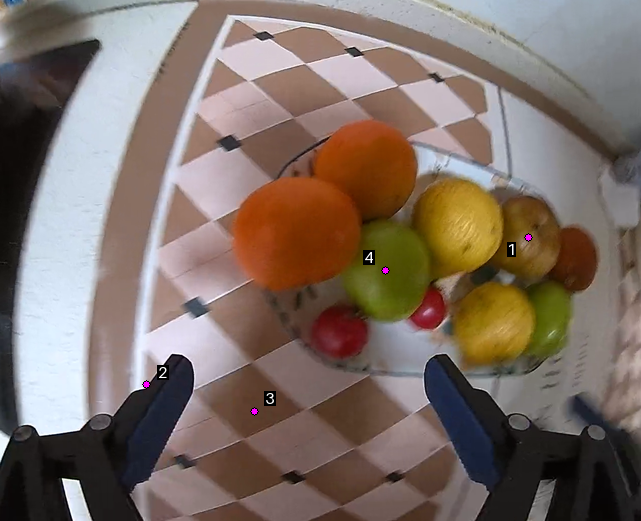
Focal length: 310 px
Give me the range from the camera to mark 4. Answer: 6.2 inches
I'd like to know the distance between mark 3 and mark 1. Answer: 8.8 inches
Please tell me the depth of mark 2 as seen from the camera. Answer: 7.2 inches
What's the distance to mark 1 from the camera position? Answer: 6.9 inches
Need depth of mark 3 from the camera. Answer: 7.6 inches
